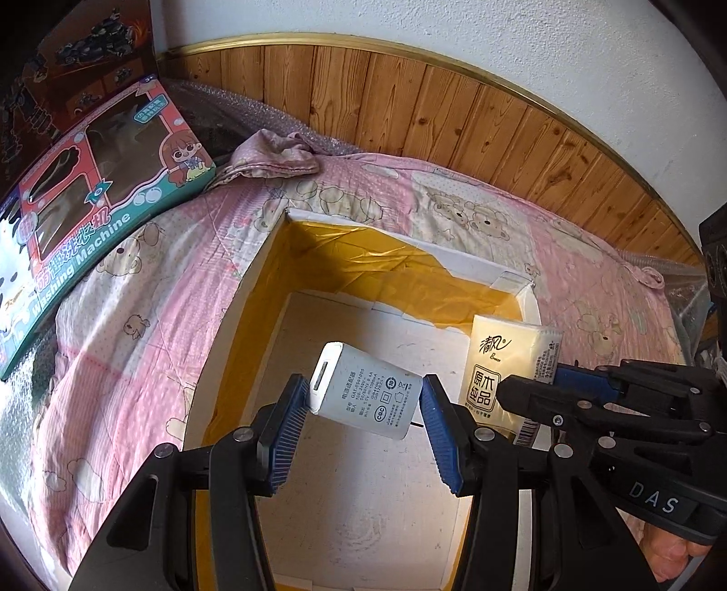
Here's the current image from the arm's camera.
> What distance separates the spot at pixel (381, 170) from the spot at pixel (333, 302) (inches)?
approx 11.6 inches
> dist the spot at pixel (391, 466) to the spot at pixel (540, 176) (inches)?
It comes to 22.2 inches.
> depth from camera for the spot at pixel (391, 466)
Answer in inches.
I'd estimate 9.2 inches.
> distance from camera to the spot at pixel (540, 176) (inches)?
17.0 inches from the camera.
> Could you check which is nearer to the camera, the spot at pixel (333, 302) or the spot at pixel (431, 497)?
The spot at pixel (431, 497) is closer.
